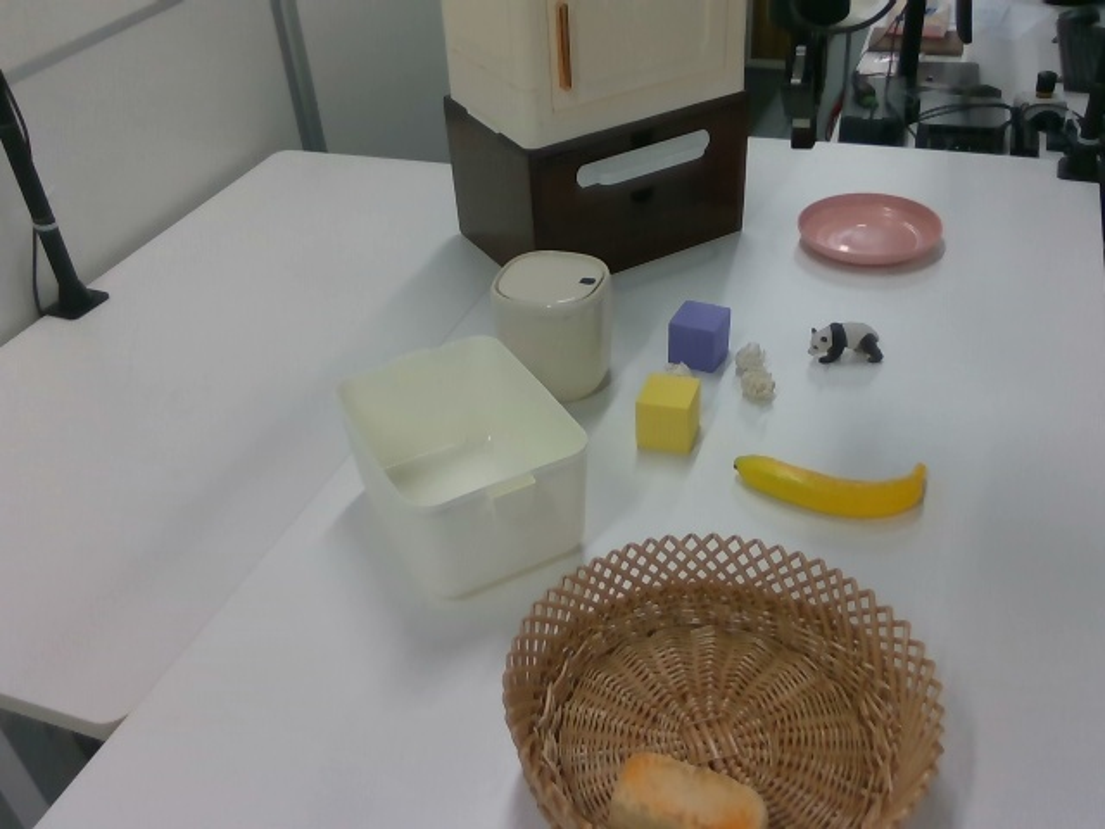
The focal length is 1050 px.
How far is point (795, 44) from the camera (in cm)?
95.4
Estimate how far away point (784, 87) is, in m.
0.958
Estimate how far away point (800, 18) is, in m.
0.938
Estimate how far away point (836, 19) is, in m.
0.941
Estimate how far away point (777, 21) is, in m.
0.955
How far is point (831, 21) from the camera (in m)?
0.940
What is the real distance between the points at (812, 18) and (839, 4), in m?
0.027
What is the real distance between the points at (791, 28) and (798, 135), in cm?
11.5
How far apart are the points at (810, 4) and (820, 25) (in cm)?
2.2
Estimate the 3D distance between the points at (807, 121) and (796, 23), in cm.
10.6
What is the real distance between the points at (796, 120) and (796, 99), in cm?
5.1
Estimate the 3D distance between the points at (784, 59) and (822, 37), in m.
0.043
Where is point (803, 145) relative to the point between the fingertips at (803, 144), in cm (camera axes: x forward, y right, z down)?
-0.7, -0.2, 0.3
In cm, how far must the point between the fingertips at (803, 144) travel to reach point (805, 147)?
0.8
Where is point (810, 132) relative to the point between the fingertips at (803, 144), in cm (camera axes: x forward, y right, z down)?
-1.8, 0.2, -0.7
